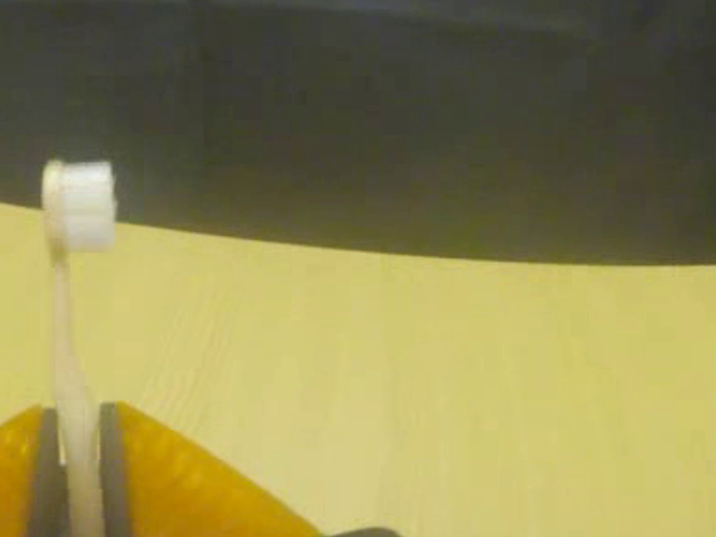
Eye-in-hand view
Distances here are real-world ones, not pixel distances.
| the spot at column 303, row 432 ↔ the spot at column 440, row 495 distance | 8.4 cm |
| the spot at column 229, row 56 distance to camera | 42.5 cm |
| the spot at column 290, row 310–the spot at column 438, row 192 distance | 17.7 cm |
